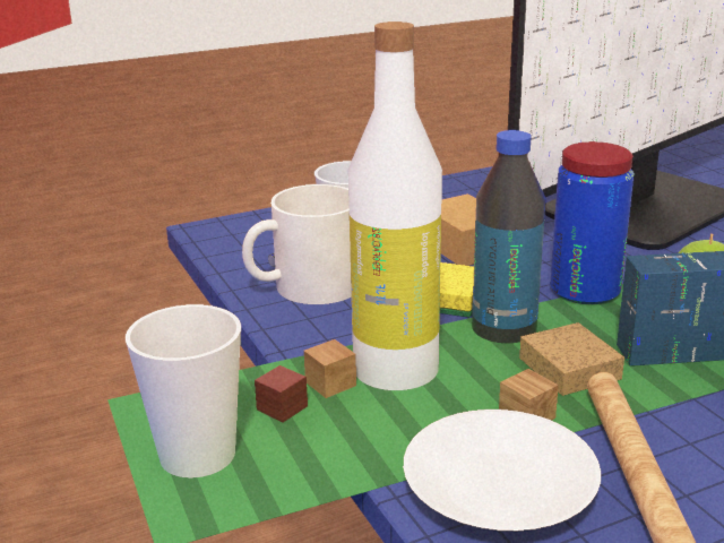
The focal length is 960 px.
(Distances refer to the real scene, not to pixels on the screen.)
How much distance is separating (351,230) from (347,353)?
10.8 cm

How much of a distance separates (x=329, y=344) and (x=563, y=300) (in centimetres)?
27.0

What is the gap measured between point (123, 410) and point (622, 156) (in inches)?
20.00

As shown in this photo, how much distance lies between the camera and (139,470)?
73.0 cm

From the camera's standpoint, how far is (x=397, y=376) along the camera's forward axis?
81.5cm

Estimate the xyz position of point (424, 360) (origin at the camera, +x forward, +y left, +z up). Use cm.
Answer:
(81.8, -5.4, -7.6)

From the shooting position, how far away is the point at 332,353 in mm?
817

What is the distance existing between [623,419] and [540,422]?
0.209 feet

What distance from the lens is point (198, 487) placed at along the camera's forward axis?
0.710 m

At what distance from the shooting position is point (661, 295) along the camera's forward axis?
0.820 m

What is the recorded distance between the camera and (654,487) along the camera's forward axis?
657 millimetres

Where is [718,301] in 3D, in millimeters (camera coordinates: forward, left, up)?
(827, -310, -26)

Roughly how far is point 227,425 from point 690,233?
2.087 ft

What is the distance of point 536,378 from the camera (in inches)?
30.44

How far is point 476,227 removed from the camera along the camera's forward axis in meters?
0.866

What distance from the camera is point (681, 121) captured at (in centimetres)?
116.9

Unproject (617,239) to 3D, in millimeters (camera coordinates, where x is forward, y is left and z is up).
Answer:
(924, -247, 31)

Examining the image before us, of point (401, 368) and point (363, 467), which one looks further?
point (401, 368)

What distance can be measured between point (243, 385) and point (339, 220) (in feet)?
0.650
